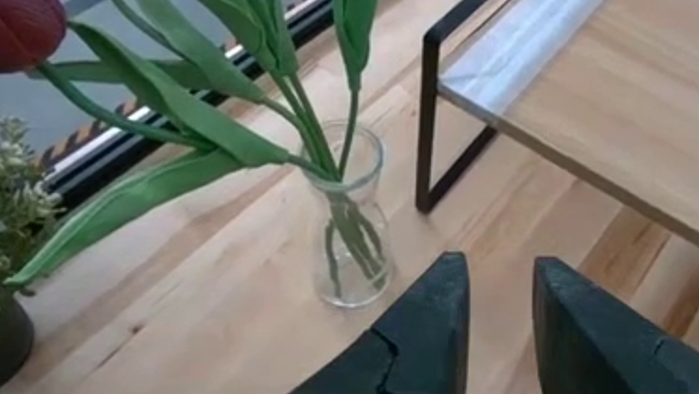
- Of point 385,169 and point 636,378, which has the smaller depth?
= point 636,378
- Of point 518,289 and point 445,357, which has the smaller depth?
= point 445,357
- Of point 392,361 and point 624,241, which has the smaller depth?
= point 392,361
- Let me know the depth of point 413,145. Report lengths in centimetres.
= 51.0
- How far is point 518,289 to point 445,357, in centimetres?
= 38.3
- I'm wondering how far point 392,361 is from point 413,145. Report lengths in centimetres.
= 44.9
